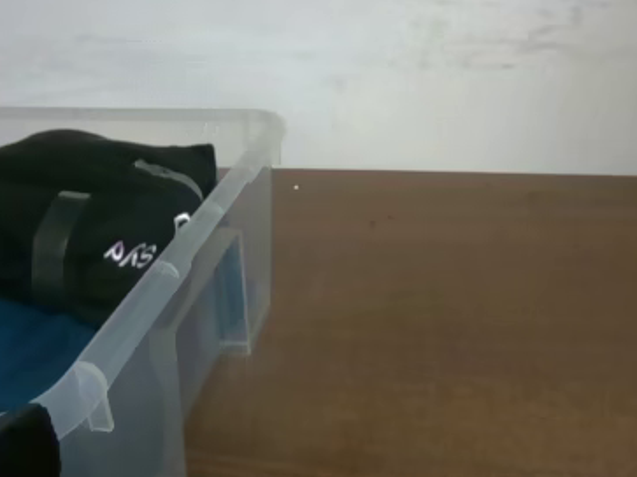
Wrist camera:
### The striped garment at (53,218) vs the white wall at (472,35): is the first one nearer the camera? (yes/no)
Yes.

### The point at (392,291) vs the point at (207,314): is the first one nearer the camera? (yes/no)
No.

### The point at (562,460) vs the point at (218,97): is the first one nearer the camera? (yes/no)
Yes.

### The point at (439,165) vs the point at (572,377): is the first one nearer the camera? (yes/no)
No.

### How far away does the point at (346,360) sit from the point where this was shot?
Around 36.8 cm.

